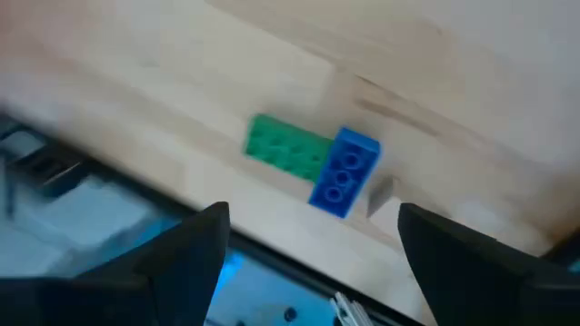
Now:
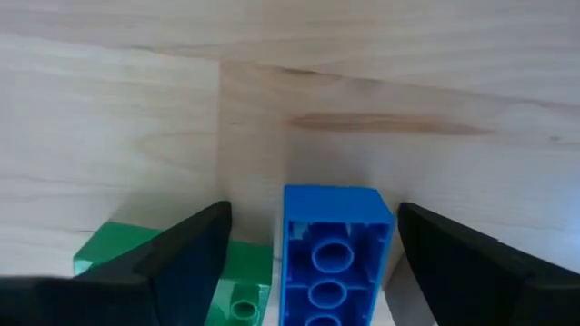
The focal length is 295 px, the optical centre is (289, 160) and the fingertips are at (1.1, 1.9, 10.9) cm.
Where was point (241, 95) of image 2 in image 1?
[338, 82]
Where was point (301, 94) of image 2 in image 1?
[363, 90]
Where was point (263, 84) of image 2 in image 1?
[349, 80]
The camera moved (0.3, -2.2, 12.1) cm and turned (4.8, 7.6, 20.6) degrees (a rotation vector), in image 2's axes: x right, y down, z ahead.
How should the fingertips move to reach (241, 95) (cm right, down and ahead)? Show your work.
Match in image 1: (338, 82)
Lens distortion: small
Corrected for the turn = (338, 82) rotated by (-4.8, -7.6, -20.6) degrees = (273, 103)
Parallax in x = 273 - 241 = 32 px
Pixels from centre = 273 - 289 = -16 px
Depth = (focal length · move right - pixels from centre · move ahead) / parallax = (295 · 0.3 - (-16) · 12.1) / 32 = (88.5 - (-193.6)) / 32 = 282.1 / 32 = 8.8 cm
Right of the camera = (x - centre x) · depth / focal length = (241 - 289) · 8.8 / 295 = -1.4 cm
Down from the camera = (y - centre y) · depth / focal length = (95 - 160) · 8.8 / 295 = -1.9 cm
From the fingertips = (right, down, depth) - fingertips = (-1.4, -1.9, 8.8) - (1.1, 1.9, 10.9) = (-2.5, -3.8, -2.1) cm
Between the fingers? no
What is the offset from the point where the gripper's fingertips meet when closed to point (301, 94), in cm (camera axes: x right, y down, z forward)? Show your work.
Match in image 1: (363, 90)
Lens distortion: small
Corrected for the turn = (363, 90) rotated by (-4.8, -7.6, -20.6) degrees = (299, 102)
Parallax in y = 102 - 94 = 8 px, too small to triangulate
Estimated depth ≈ 9.1 cm
Right of the camera = (x - centre x) · depth / focal length = (301 - 289) · 9.1 / 295 = 0.4 cm
Down from the camera = (y - centre y) · depth / focal length = (94 - 160) · 9.1 / 295 = -2.0 cm
From the fingertips = (right, down, depth) - fingertips = (0.4, -2.0, 9.1) - (1.1, 1.9, 10.9) = (-0.7, -3.9, -1.8) cm
Between the fingers? no
